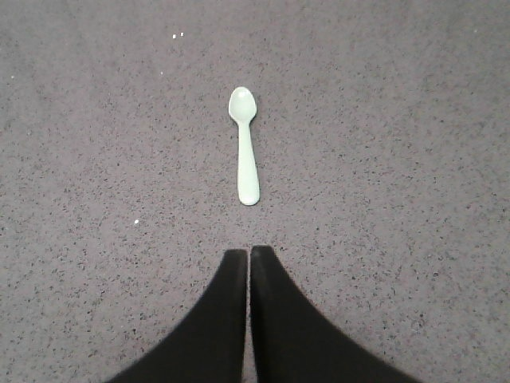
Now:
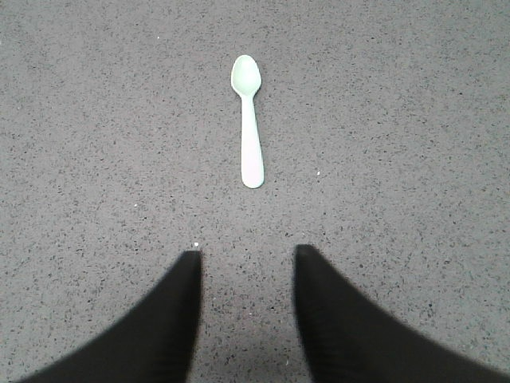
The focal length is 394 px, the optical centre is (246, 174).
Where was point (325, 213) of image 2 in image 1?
[318, 228]
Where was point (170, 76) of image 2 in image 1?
[172, 106]
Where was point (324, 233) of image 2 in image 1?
[318, 247]
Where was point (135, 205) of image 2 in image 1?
[136, 221]
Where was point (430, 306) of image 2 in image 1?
[421, 316]
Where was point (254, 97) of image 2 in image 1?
[250, 124]
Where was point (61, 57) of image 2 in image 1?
[71, 89]
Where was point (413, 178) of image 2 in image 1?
[401, 196]
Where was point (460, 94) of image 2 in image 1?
[442, 122]
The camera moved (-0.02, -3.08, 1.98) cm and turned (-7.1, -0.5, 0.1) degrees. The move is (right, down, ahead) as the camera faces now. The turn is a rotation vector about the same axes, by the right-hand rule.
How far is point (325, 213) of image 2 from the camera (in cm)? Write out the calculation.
Match in image 1: (318, 228)
Lens distortion: small
Corrected for the turn = (318, 228) rotated by (7.1, 0.5, -0.1) degrees = (321, 179)
Parallax in y = 179 - 213 = -34 px
Pixels from centre = 179 - 174 = 5 px
Depth = (focal length * move down - pixels from centre * move ahead) / parallax = (394 * (-3.08) - 5 * 1.98) / (-34) = (-1213.52 - 9.9) / (-34) = -1223.42 / (-34) = 36.0 cm
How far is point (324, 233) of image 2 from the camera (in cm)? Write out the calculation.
Match in image 1: (318, 247)
Lens distortion: small
Corrected for the turn = (318, 247) rotated by (7.1, 0.5, -0.1) degrees = (321, 197)
Parallax in y = 197 - 233 = -36 px
Pixels from centre = 197 - 174 = 23 px
Depth = (focal length * move down - pixels from centre * move ahead) / parallax = (394 * (-3.08) - 23 * 1.98) / (-36) = (-1213.52 - 45.54) / (-36) = -1259.06 / (-36) = 35.0 cm
